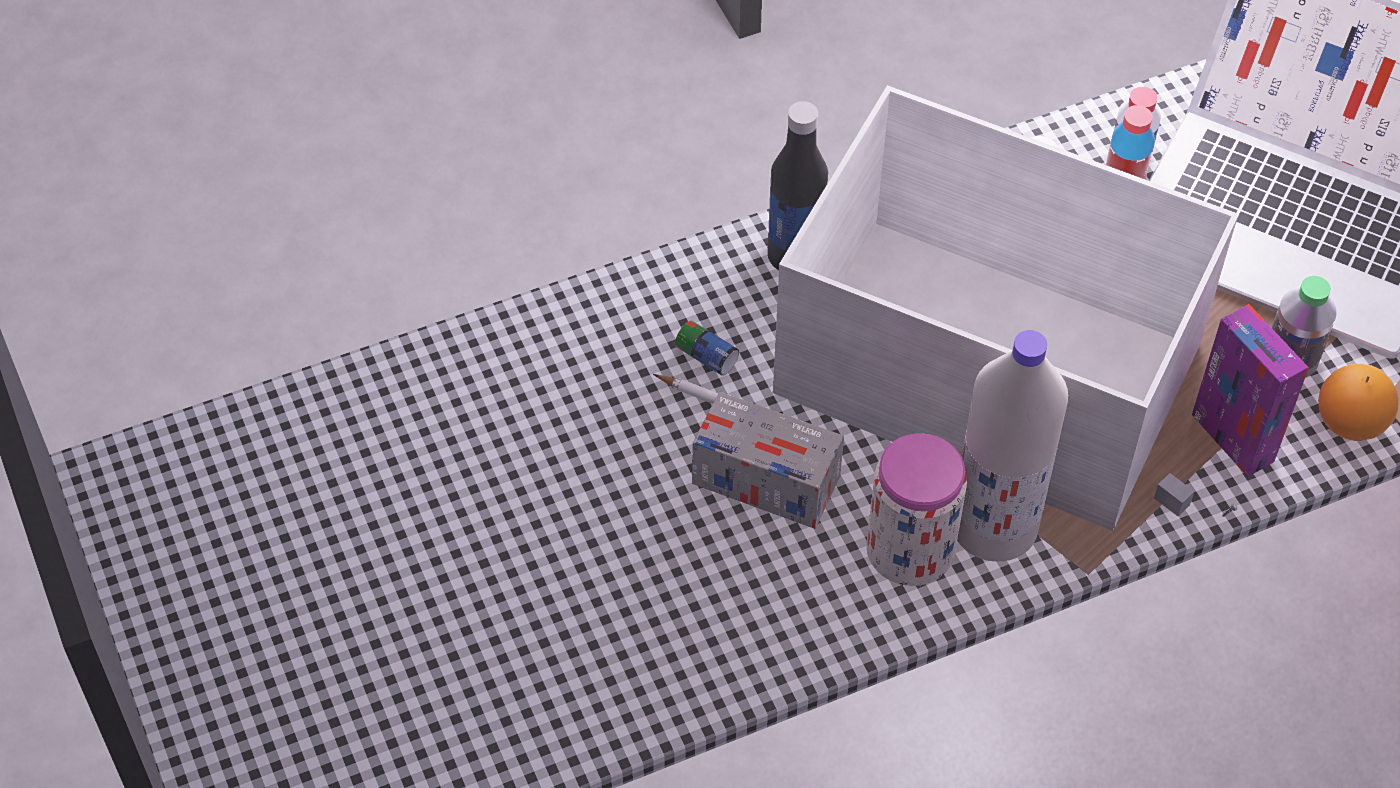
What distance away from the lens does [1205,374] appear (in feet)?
8.062

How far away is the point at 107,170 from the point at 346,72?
429 millimetres

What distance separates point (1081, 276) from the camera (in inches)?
101.09

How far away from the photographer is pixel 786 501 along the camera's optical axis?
2420 millimetres

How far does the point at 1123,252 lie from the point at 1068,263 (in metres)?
0.073

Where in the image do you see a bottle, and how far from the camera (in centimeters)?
(795, 180), 250.2 centimeters

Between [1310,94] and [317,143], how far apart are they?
1.836 meters

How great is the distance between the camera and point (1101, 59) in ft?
13.400

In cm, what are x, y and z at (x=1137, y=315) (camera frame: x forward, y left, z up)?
(257.4, -46.6, 8.4)

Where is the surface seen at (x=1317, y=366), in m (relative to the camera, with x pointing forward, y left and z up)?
(2.551, -0.652, 0.029)

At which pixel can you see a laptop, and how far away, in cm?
(1303, 156), 270.7 cm

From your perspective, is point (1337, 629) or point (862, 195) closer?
point (862, 195)

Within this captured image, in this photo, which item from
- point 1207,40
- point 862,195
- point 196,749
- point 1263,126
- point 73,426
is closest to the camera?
point 196,749

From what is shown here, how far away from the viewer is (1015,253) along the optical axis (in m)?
2.589

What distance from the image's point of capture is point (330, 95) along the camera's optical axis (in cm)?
403.0

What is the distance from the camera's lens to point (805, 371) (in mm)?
2475

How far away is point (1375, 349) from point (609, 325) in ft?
2.667

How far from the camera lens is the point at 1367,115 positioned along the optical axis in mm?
2664

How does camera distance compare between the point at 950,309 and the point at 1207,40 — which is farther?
the point at 1207,40
